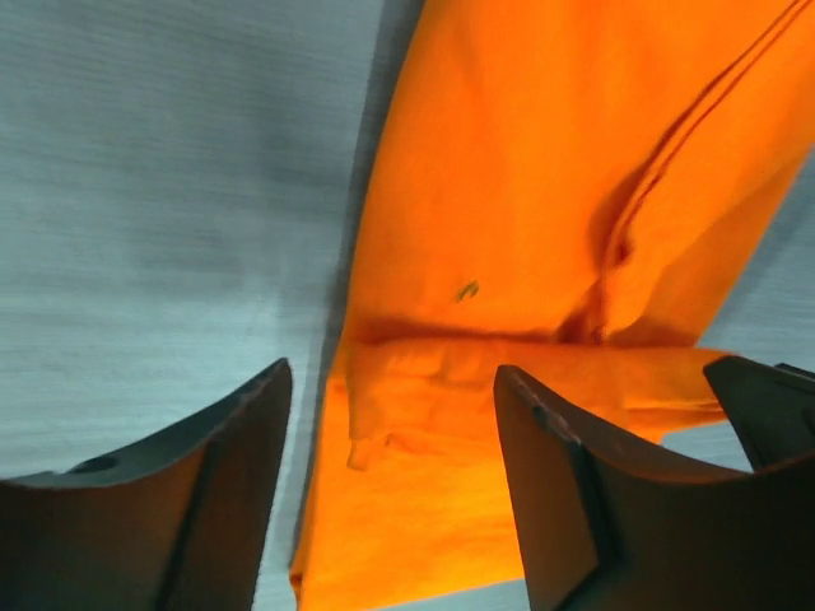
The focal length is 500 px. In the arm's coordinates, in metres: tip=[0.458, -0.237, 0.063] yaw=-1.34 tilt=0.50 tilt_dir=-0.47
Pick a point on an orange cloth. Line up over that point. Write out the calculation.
Orange cloth: at (590, 162)
Going straight down, the gripper lands at: (368, 320)
Gap right in the picture ≈ 0.075 m
Gap up in the picture ≈ 0.051 m
Picture right, in the arm's axes = (cos(yaw), sin(yaw)) = (cos(-1.34), sin(-1.34)) = (0.229, -0.973)
Picture up, in the arm's axes = (-sin(yaw), cos(yaw)) = (0.973, 0.229)
Move = gap right × picture right + gap up × picture up = 0.075 × (0.229, -0.973) + 0.051 × (0.973, 0.229) = (0.067, -0.061) m
Goal = tip + move = (0.458, -0.237) + (0.067, -0.061) = (0.525, -0.298) m
Distance to move = √(0.067² + (-0.061)²) = 0.091 m
Lined up to begin with (within 0.02 m)? 0.091 ≥ 0.02, so no
